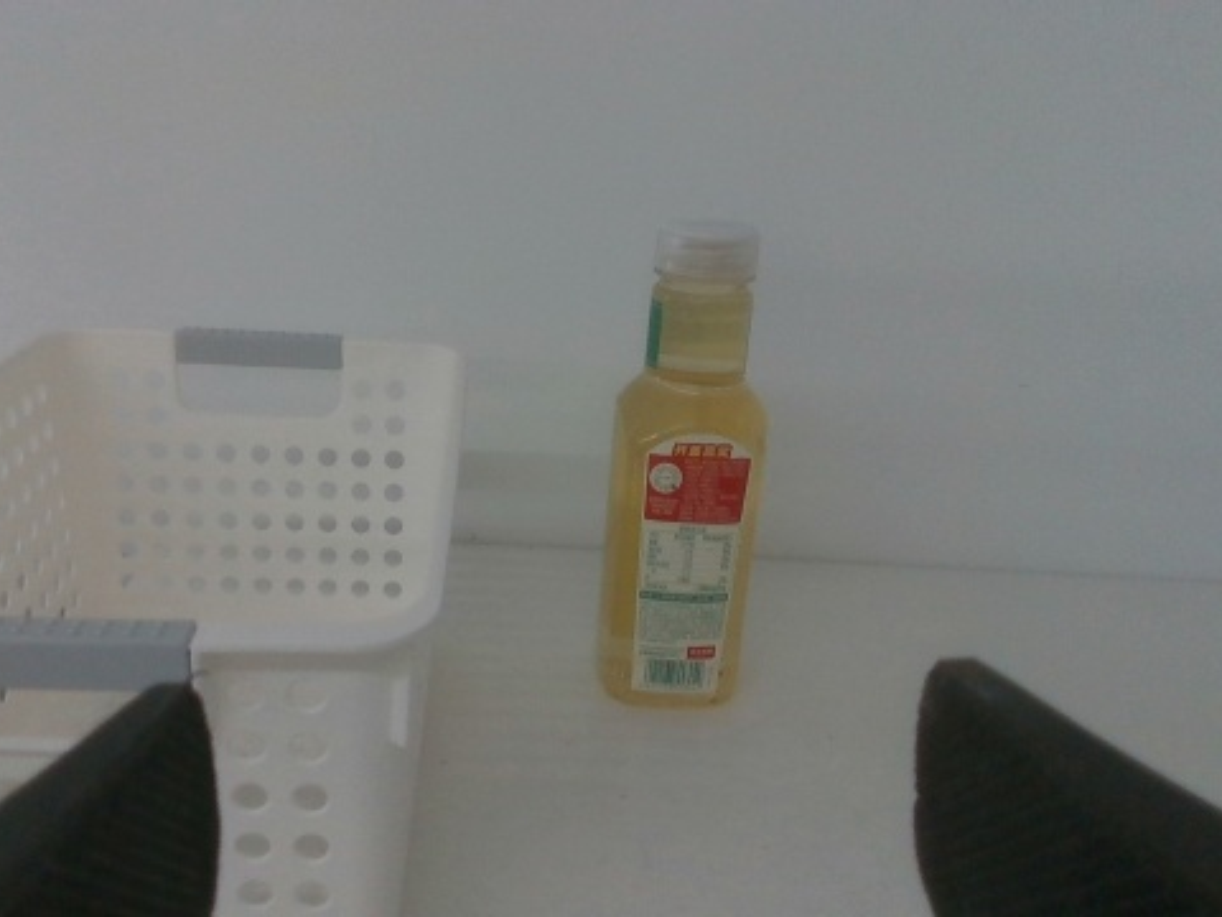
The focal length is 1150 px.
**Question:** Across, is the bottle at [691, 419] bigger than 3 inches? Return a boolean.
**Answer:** False

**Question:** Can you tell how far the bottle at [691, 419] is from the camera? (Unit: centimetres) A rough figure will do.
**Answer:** 43 centimetres.

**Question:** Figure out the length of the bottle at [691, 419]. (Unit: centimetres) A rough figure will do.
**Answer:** 20 centimetres.

